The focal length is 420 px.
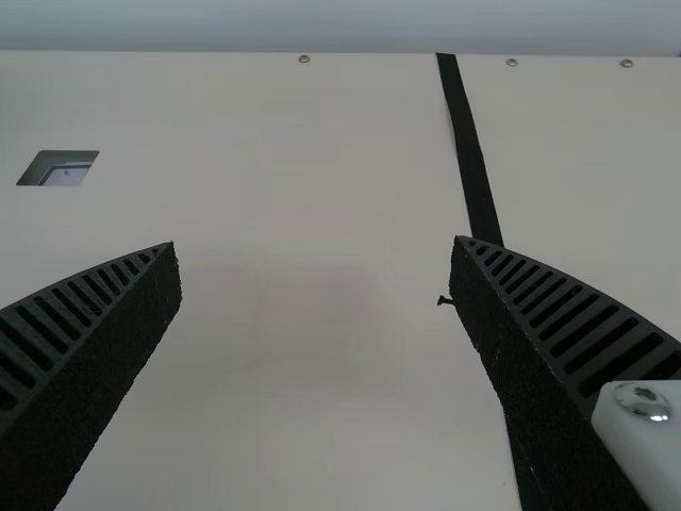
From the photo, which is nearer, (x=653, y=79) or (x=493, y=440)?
(x=493, y=440)

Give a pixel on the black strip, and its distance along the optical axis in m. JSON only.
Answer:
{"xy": [471, 160], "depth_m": 0.404}

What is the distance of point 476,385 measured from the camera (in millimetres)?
272

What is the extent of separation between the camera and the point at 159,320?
109mm

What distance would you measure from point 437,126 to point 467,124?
0.105 ft

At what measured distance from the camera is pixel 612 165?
0.40 meters

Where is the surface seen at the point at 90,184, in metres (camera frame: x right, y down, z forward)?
(-0.234, -0.066, 0.387)

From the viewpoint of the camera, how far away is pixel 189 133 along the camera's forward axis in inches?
17.01

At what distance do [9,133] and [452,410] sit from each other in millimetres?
505

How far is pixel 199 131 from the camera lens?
17.06 inches

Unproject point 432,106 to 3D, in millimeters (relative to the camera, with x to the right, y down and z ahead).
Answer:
(100, -162, 456)

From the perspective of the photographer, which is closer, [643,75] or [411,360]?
[411,360]

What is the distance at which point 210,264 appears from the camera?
33.2cm

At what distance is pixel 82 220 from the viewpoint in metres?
0.36

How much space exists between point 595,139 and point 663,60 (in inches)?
8.16

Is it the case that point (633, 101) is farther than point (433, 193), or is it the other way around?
point (633, 101)

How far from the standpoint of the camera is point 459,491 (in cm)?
23.6

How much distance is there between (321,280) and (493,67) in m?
0.37
